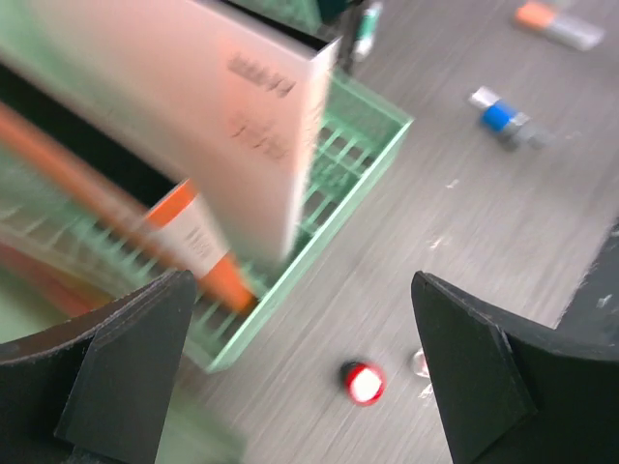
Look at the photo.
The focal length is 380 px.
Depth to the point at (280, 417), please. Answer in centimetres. 41.0
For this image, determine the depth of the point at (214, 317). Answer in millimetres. 436
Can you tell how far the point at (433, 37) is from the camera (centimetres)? 55.2
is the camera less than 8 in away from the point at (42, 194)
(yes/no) no
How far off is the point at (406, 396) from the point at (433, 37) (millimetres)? 494
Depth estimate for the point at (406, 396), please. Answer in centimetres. 41.5
